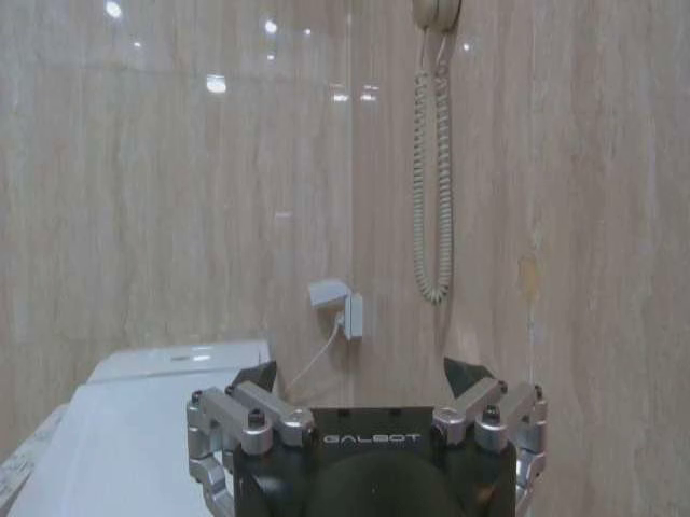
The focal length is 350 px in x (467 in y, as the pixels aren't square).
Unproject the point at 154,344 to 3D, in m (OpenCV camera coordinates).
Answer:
(-0.529, 0.165, 0.956)

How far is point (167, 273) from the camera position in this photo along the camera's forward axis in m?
0.965

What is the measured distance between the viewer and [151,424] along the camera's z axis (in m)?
0.611

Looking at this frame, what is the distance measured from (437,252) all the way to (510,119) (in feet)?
0.537

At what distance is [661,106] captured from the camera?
0.216m

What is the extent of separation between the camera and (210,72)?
1.007 m

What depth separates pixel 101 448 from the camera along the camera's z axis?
0.568 m

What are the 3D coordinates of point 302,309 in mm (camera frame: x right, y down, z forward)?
(-133, 101, 1032)

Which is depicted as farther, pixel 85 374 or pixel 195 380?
pixel 85 374

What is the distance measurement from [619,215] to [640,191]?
0.058 ft

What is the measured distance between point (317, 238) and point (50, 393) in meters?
0.763

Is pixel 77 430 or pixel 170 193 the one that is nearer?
pixel 77 430

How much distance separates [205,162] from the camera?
991mm

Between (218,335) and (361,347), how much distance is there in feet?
1.334

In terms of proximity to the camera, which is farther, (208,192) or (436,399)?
(208,192)

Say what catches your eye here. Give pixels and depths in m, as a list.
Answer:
- lid [141, 430]: 0.602 m

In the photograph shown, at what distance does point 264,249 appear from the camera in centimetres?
101.5

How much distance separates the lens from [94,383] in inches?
27.30
